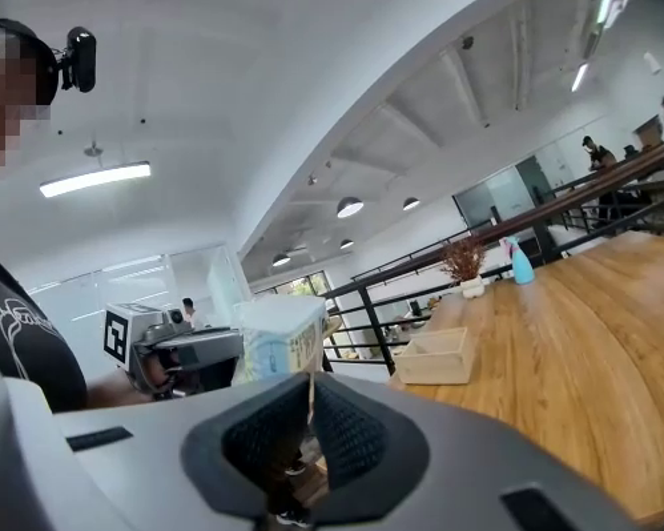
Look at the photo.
1. Locate the pack and estimate the distance from the camera (feet). Answer absent if you can't see it.
(x=280, y=336), 0.5 feet
